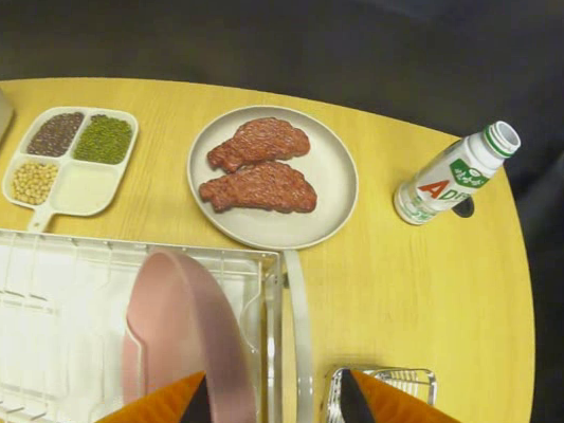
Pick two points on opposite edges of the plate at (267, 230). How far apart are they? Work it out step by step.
Real size ≈ 20.1 cm
Opposite edges: (188, 177), (357, 177)
Apparent size = 357 - 188 = 169 px
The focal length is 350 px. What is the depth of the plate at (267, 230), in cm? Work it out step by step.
Depth = focal length × real size / apparent size = 350 × 20.1 / 169 = 41.6 cm
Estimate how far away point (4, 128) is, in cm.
33.2
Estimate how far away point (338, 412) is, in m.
0.296
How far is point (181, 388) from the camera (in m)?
0.124
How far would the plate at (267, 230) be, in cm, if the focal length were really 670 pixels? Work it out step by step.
Depth = focal length × real size / apparent size = 670 × 20.1 / 169 = 79.7 cm
